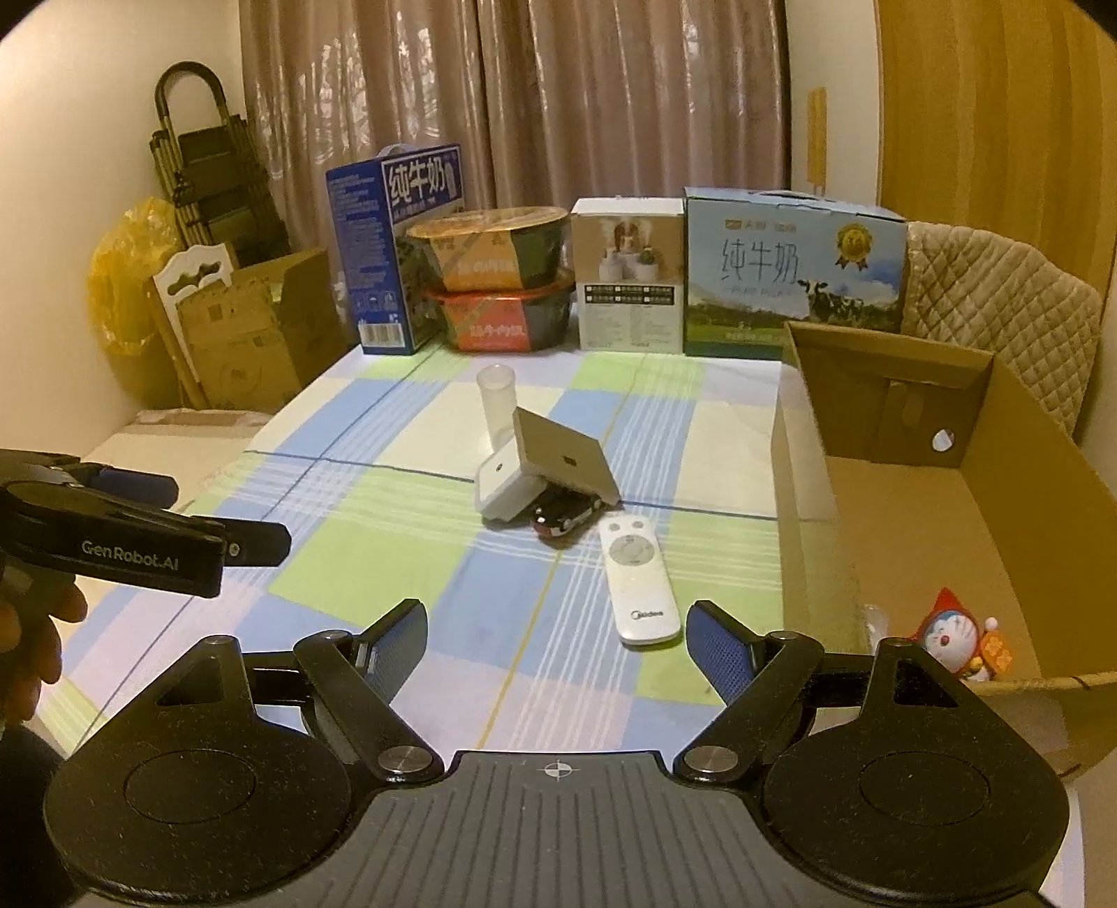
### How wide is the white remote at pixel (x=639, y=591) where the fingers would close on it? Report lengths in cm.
4.1

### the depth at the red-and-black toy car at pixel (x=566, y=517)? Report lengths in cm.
39.2

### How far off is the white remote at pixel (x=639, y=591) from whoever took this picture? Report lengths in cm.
33.6

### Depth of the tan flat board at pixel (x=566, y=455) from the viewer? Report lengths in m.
0.430

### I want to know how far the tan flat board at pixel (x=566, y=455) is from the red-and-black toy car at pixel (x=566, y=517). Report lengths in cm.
6.2

